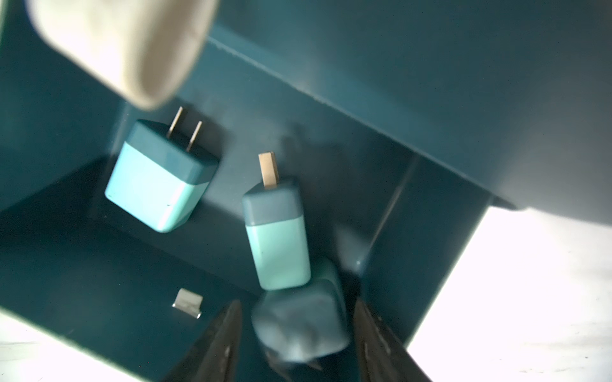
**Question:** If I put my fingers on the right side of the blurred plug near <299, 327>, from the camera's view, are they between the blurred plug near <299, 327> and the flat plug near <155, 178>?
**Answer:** no

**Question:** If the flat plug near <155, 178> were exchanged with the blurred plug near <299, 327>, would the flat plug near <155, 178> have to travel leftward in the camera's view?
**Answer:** no

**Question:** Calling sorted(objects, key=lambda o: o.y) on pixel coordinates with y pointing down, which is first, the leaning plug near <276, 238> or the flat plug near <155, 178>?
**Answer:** the flat plug

